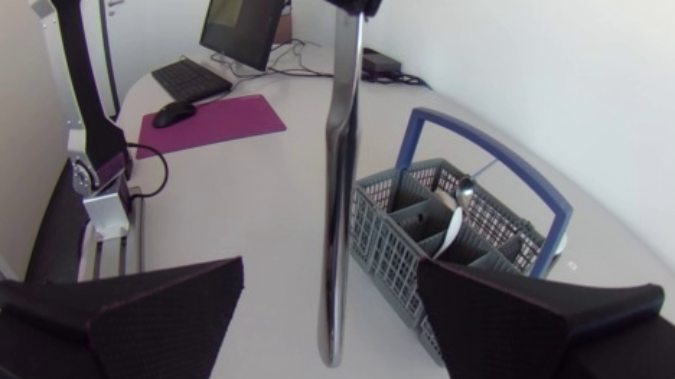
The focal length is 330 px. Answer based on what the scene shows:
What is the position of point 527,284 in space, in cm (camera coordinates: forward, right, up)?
(6.6, 4.5, -2.3)

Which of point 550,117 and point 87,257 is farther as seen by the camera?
point 550,117

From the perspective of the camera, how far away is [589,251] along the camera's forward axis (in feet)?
1.52

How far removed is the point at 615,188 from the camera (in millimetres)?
549

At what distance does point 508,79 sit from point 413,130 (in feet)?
1.98

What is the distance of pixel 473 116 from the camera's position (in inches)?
35.56

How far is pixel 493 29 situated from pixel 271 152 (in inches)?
27.12

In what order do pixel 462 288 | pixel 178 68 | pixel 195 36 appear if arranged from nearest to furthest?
pixel 462 288 < pixel 178 68 < pixel 195 36

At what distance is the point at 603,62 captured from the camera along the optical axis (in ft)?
1.66

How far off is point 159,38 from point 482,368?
2872 millimetres

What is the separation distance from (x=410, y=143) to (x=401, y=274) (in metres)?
0.15

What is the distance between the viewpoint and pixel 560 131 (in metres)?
0.67

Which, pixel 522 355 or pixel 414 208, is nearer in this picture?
pixel 522 355

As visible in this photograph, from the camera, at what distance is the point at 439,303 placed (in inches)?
3.72

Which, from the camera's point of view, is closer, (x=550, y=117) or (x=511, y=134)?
(x=550, y=117)

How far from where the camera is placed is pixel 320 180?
58.9 centimetres

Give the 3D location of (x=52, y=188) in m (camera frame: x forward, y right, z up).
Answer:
(1.578, -1.901, -0.006)

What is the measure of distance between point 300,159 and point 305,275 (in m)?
0.29

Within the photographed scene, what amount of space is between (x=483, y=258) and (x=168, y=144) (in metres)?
0.66

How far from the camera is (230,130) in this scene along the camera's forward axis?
72.1 centimetres

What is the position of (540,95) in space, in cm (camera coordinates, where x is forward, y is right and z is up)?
(69.6, 51.7, 23.5)

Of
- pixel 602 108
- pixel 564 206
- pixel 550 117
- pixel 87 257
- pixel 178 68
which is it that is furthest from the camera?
pixel 178 68

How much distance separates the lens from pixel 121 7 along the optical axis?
1898mm
